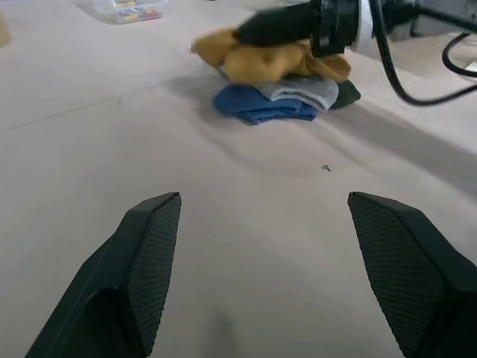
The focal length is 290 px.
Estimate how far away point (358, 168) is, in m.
0.260
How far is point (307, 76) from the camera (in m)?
0.307
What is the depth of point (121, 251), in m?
0.065
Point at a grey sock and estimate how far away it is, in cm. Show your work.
Pixel: (302, 89)
Endpoints: (266, 84), (336, 98)
Span in the image = √((336 - 266)² + (98 - 84)²) = 71 px
Actual span ≈ 7.4 cm
Distance = focal length · actual span / span in the image = 290 · 7.4 / 71 = 30.2 cm
